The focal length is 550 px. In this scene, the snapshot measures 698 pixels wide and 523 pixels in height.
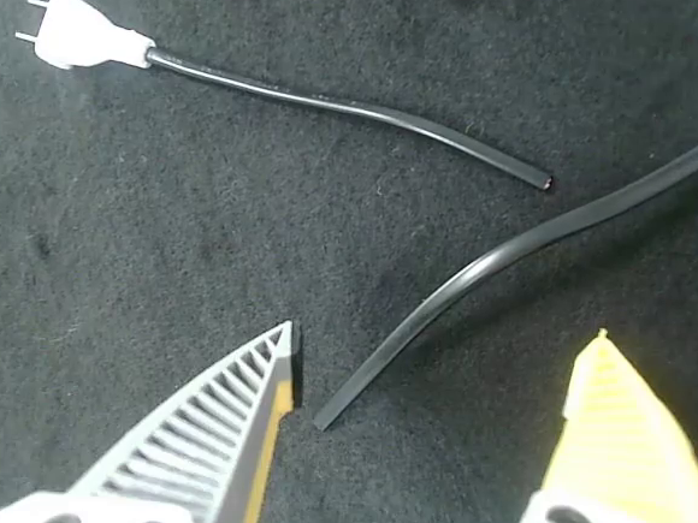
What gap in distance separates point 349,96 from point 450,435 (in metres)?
0.096

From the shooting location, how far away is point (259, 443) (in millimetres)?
95

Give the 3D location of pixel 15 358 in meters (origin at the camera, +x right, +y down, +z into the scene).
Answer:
(-0.113, 0.033, 0.182)

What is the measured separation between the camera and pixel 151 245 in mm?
171

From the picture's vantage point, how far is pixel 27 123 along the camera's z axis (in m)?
0.190

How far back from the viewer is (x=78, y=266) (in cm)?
17.8

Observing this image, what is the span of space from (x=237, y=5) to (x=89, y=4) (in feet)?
0.192

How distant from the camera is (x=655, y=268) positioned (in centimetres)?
13.2

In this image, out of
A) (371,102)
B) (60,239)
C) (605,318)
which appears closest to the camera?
(605,318)

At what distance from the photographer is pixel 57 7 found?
0.174 metres

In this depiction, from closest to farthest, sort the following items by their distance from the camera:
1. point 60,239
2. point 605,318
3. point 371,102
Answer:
point 605,318
point 371,102
point 60,239

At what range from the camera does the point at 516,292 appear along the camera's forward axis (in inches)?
5.50

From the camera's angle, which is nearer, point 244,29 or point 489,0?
point 489,0

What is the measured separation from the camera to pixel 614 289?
13.4cm

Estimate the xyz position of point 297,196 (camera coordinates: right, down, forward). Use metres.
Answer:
(-0.015, -0.019, 0.159)

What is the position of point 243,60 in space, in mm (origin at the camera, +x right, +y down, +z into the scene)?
(-33, -62, 167)

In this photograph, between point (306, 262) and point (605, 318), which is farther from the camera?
point (306, 262)

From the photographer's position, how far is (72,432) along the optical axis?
174 millimetres

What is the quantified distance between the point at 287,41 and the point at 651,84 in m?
0.099

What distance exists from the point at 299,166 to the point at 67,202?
0.084 m

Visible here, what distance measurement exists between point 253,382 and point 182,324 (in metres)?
0.070

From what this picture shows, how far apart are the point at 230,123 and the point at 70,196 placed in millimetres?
63

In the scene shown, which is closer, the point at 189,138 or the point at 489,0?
the point at 489,0
